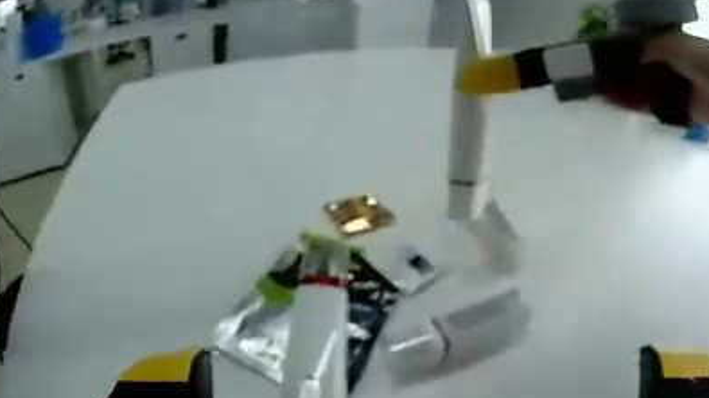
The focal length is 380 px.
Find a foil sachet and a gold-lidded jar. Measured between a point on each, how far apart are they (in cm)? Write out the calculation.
Foil sachet: pixel (252, 332), depth ≈ 26.2 cm
Gold-lidded jar: pixel (359, 216), depth ≈ 41.1 cm
Gap in the image plane ≈ 10.6 cm
Depth gap = 41.1 - 26.2 = 14.9 cm
Total distance = sqrt(gap in the image plane^2 + depth gap^2) = sqrt(10.6^2 + 14.9^2) = 18.3 cm
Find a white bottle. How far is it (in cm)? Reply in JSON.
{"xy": [458, 327], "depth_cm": 25.9}
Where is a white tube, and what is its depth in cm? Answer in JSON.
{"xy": [311, 368], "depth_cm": 20.7}
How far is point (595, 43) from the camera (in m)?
0.210
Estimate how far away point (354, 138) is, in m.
0.575
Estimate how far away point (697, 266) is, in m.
0.369
